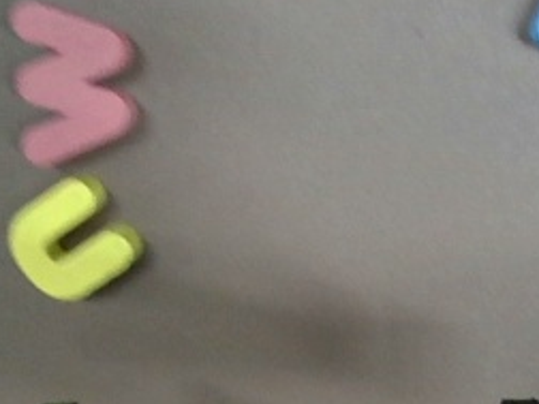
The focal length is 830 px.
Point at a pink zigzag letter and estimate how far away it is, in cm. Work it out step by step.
Location: (88, 48)
Edges: (69, 13), (83, 154)
Span in pixels = sqrt((83 - 69)**2 + (154 - 13)**2) = 142 px
True span ~ 3.1 cm
Distance from the camera = focal length * true span / span in pixels = 830 * 3.1 / 142 = 18.1 cm
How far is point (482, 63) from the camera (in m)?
0.188
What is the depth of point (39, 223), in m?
0.187
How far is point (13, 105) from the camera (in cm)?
19.2
